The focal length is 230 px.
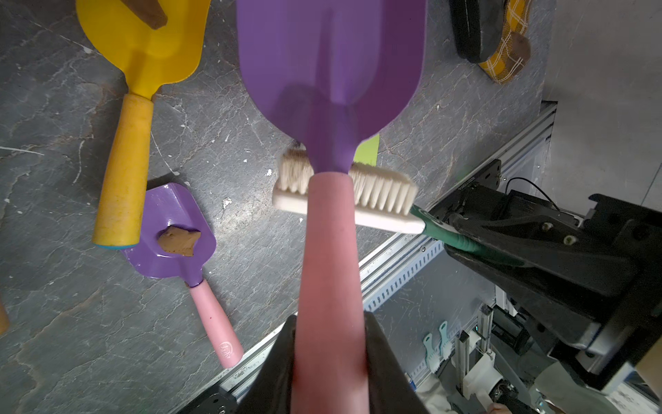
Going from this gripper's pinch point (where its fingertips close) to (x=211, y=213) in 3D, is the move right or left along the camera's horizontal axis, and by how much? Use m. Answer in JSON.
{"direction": "left", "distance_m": 0.121}

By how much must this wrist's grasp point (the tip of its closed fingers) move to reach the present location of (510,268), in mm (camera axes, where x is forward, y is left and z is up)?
(40, -105, 12)

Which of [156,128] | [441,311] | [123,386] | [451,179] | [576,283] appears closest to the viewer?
[576,283]

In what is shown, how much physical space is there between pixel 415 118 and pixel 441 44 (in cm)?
9.2

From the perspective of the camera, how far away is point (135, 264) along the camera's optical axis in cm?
20.7

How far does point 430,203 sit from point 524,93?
279mm

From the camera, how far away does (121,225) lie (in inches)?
6.25

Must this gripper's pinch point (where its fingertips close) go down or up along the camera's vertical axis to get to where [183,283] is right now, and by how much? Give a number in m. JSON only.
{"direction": "down", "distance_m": 0.034}

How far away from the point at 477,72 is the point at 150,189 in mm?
452

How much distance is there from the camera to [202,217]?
22.1cm

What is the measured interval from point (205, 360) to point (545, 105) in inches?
31.03

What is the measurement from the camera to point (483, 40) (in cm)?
30.0

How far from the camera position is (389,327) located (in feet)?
1.59

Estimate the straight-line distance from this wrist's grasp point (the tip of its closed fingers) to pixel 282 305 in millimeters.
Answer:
253

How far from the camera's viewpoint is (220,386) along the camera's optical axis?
1.042 feet

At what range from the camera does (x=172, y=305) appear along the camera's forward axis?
24.8 centimetres

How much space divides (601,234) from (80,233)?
362mm

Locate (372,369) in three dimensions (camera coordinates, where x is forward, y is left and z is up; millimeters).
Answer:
(69, -13, -48)

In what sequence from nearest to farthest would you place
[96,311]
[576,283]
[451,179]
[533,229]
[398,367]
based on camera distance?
[398,367] < [576,283] < [533,229] < [96,311] < [451,179]

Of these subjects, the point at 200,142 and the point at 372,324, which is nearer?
the point at 372,324

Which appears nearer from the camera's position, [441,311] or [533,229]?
[533,229]

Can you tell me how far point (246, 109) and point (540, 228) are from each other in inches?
9.54

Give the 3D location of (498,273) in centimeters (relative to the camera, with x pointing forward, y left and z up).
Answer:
(13.4, -9.7, -4.1)

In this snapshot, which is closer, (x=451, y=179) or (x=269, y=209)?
(x=269, y=209)

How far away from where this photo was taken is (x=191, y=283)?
0.763 feet

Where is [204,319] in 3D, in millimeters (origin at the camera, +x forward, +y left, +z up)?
(238, 129, -117)

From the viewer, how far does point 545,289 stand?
0.415 ft
